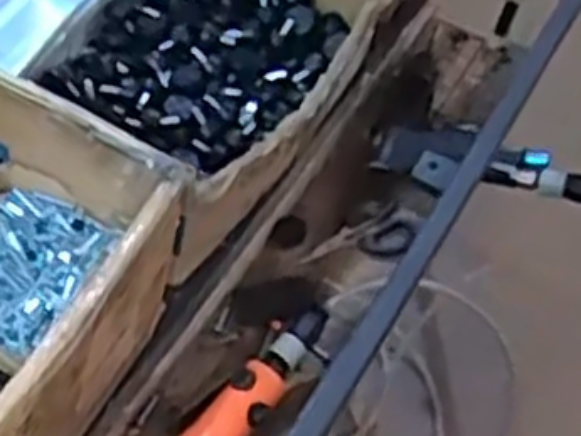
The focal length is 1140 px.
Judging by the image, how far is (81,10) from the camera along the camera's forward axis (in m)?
1.040

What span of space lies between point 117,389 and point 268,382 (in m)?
0.119

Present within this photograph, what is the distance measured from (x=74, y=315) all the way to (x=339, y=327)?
32.5 centimetres

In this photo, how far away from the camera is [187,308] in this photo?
956mm

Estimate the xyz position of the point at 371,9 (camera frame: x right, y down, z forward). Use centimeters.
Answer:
(6.6, -17.7, 99.4)

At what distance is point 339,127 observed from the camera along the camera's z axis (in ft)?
3.541

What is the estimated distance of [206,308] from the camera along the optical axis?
0.962m

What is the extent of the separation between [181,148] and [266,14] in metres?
0.179

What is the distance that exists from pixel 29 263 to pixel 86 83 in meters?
0.205

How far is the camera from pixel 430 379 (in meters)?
1.709

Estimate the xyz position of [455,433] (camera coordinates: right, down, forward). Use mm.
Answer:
(241, 323, 1774)

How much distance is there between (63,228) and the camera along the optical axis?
883mm

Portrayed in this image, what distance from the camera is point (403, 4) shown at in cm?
120.1

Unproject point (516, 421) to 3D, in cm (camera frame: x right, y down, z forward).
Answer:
(33.1, 30.6, 179.7)

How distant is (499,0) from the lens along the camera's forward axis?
3.854 ft

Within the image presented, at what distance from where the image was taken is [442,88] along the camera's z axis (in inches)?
48.76
